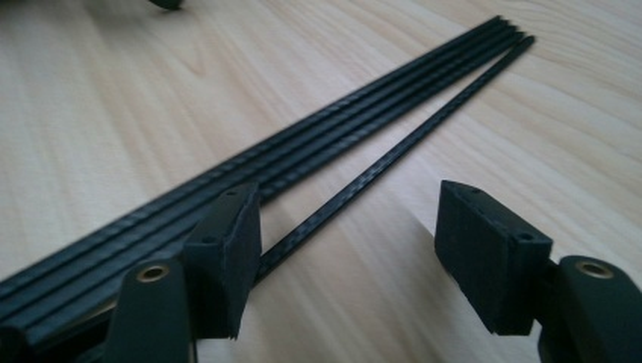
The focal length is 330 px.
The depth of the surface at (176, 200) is 113 millimeters.
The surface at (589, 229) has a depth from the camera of 108 millimeters.
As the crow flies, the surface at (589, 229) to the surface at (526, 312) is 64 millimeters.
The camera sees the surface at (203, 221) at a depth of 71 millimeters.
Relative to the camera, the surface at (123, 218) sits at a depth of 110 millimeters.
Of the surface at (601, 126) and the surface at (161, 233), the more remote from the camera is the surface at (601, 126).
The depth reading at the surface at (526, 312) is 66 millimeters.
